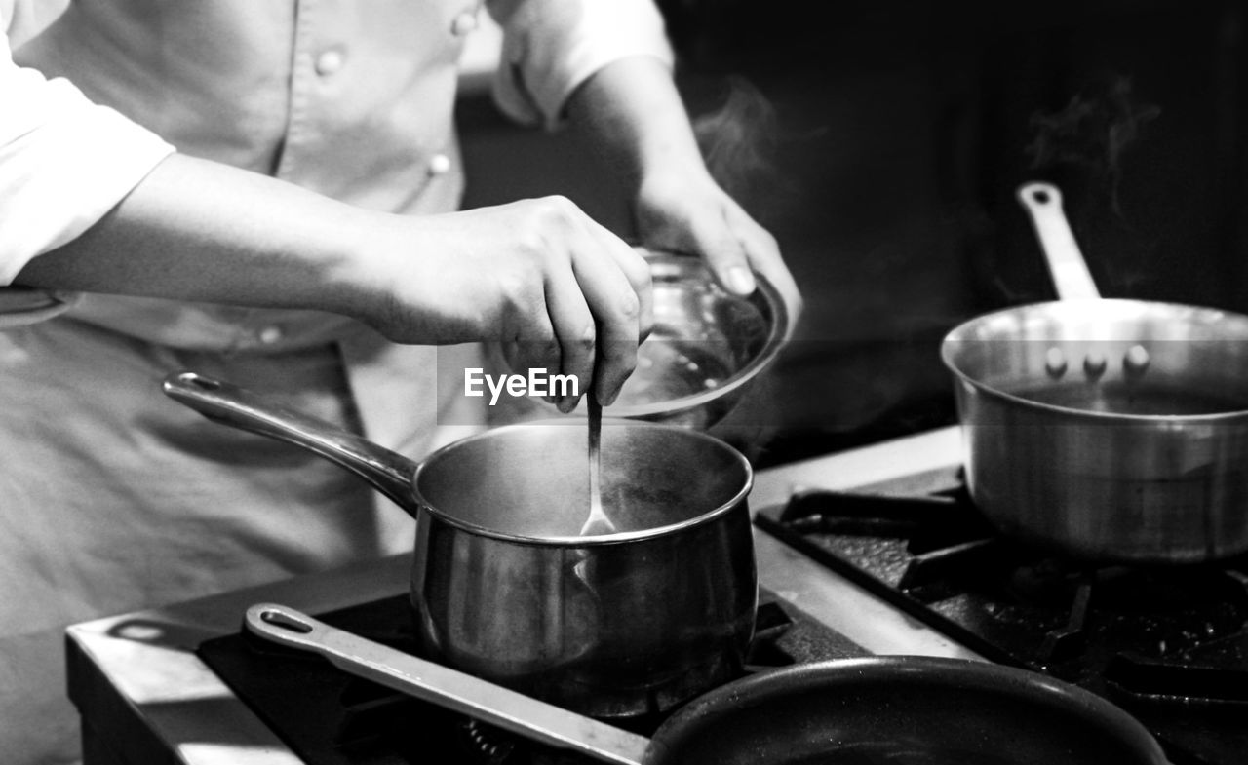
[request] So how long's the saucepan near (543, 561)?
[reply] Roughly 0.320 m
